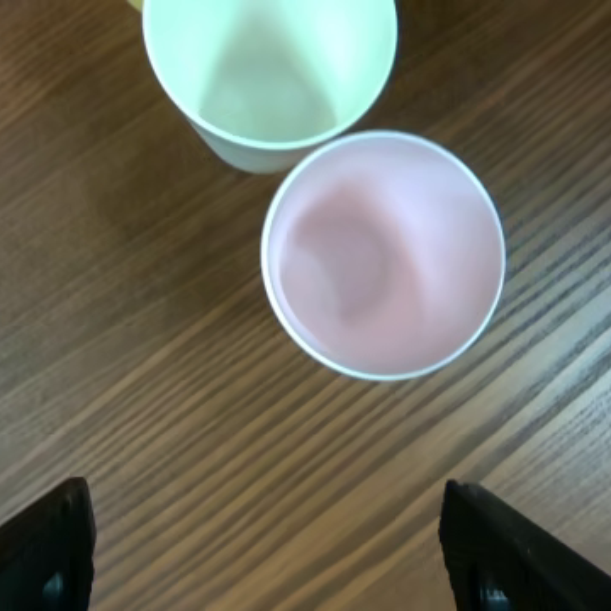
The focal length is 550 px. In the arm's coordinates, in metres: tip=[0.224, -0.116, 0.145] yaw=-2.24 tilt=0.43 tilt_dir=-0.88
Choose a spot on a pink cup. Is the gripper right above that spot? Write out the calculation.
Pink cup: pixel (382, 245)
Going straight down, the gripper lands at: (250, 376)
Offset right in the picture ≈ 0.060 m
Offset up in the picture ≈ 0.060 m
Picture right, in the arm's axes = (cos(yaw), sin(yaw)) = (cos(-2.24), sin(-2.24)) = (-0.620, -0.784)
Picture up, in the arm's axes = (-sin(yaw), cos(yaw)) = (0.784, -0.620)
Move = offset right × picture right + offset up × picture up = 0.060 × (-0.620, -0.784) + 0.060 × (0.784, -0.620) = (0.010, -0.084) m
Goal = tip + move = (0.224, -0.116) + (0.010, -0.084) = (0.234, -0.200) m
Distance to move = √(0.010² + (-0.084)²) = 0.085 m
Lined up (within 0.02 m)? 0.085 ≥ 0.02, so no
